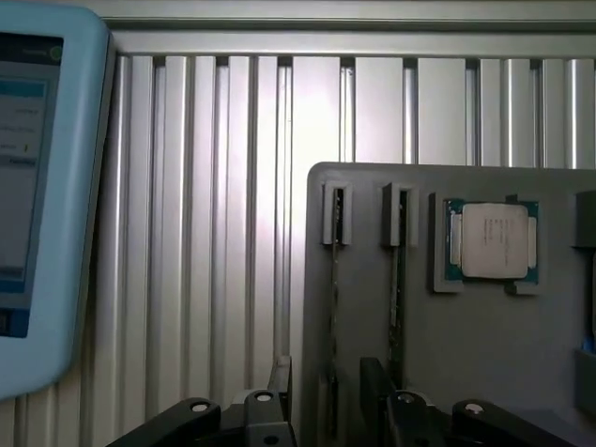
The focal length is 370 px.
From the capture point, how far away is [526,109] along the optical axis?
0.231m

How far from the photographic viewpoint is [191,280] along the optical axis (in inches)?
8.96

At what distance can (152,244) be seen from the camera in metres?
0.230

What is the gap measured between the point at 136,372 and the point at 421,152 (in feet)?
0.728

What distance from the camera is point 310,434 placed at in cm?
21.5

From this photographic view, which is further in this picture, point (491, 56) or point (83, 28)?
point (491, 56)

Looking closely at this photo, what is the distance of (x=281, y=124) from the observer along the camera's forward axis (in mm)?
234

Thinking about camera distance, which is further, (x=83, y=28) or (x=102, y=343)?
(x=102, y=343)

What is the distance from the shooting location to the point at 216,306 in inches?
8.96

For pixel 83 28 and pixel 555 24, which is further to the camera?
pixel 555 24

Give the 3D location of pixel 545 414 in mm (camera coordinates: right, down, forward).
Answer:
(143, 111, 210)

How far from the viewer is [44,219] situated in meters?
0.193

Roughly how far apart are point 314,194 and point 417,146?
7.1 centimetres

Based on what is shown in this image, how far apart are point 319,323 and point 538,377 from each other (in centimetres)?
13.4

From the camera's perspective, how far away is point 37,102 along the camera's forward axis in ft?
0.659

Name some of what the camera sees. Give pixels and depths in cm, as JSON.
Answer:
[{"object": "slatted desk", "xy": [213, 233], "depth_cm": 22.9}, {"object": "grey holder", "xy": [486, 355], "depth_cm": 21.7}, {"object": "ram", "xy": [333, 310], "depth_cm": 21.5}, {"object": "square chip", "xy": [490, 240], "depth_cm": 20.7}]

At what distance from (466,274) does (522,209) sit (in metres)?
0.049

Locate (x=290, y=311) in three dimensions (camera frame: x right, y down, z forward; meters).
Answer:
(-0.005, 0.054, 0.226)
